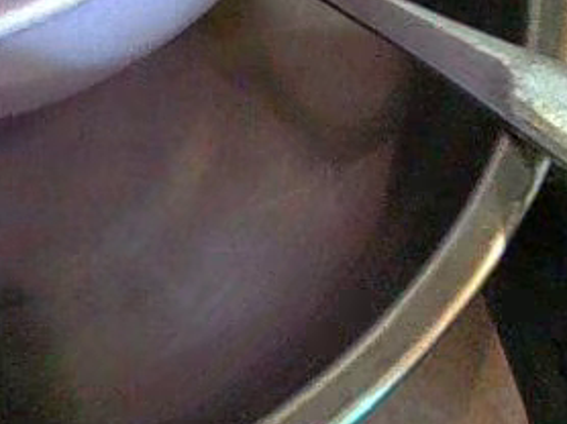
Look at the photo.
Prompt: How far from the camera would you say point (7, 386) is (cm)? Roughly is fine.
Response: Estimated at 11 centimeters.

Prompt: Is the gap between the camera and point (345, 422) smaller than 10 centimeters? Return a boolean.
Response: true

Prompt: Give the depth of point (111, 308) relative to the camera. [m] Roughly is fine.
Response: Around 0.12 meters.

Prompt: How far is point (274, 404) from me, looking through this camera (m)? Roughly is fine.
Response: Approximately 0.08 meters.

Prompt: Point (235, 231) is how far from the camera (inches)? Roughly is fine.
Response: Close to 5 inches.

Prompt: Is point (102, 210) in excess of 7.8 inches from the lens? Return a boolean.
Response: false

